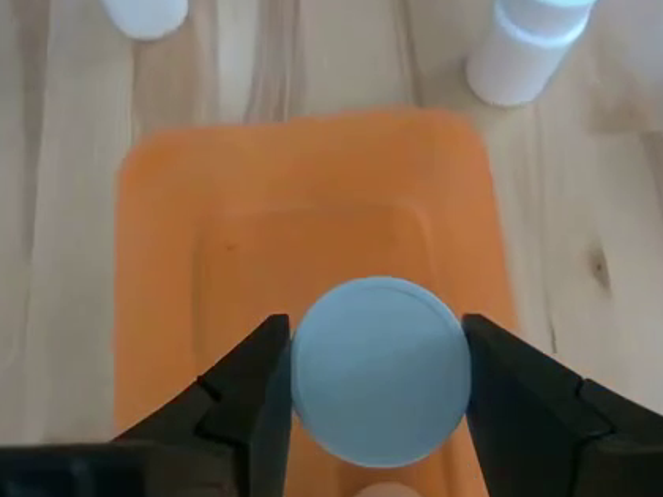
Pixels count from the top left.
Who's closer to the camera, point column 469, row 160 or the white pill bottle seen at column 379, row 368?
The white pill bottle seen at column 379, row 368 is the nearer one.
Let me check the distance from point column 303, row 289 to the white pill bottle seen at column 379, row 368.
I'd say 13.6 centimetres.
what depth is point column 196, row 259 at
Point column 196, row 259 sits about 23.6 centimetres away.
nearer the camera? point column 633, row 344 or point column 180, row 155
Point column 180, row 155, I think.
Does point column 196, row 32 lie beyond 12 centimetres of the camera? (Y/N)
Y
Length of the straight line joining point column 196, row 32 and point column 469, row 160?
Around 16.9 centimetres, point to point.
In three-dimensional space, how far apart are point column 633, row 344 and point column 180, row 155?
Estimated: 20.9 centimetres.
